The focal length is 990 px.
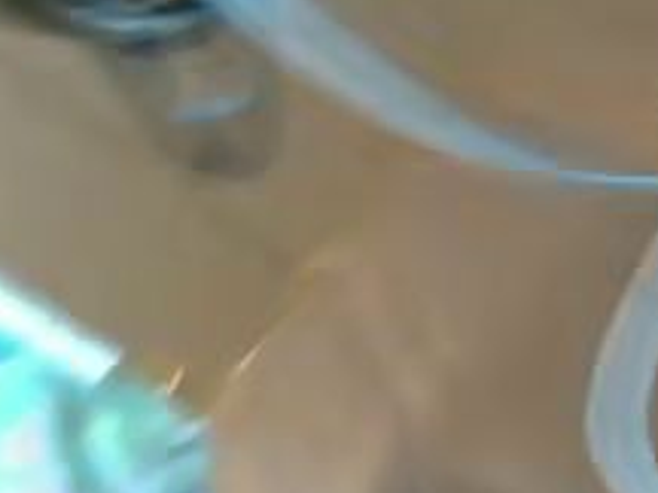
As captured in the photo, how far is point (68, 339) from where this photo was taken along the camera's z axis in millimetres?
1032

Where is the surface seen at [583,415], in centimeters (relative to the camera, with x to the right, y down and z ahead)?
(13.9, 9.2, 52.0)

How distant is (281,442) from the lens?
0.841m

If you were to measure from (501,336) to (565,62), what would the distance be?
294 millimetres

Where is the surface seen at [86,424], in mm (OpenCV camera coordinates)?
(-250, 189, 1064)

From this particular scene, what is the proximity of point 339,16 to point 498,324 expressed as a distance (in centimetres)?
41.9

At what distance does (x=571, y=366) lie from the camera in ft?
1.834

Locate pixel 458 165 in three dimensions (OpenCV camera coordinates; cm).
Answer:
(11.8, -7.1, 88.3)

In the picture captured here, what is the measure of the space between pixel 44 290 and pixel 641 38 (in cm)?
61.7

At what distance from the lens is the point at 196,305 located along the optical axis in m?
1.038

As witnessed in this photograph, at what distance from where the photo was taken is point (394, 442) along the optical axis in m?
0.678

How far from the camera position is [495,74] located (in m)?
0.949

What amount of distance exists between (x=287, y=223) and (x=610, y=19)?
384 mm

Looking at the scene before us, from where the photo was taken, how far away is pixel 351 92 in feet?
3.233

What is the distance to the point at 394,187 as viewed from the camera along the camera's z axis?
0.987 m

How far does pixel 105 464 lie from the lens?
1083mm
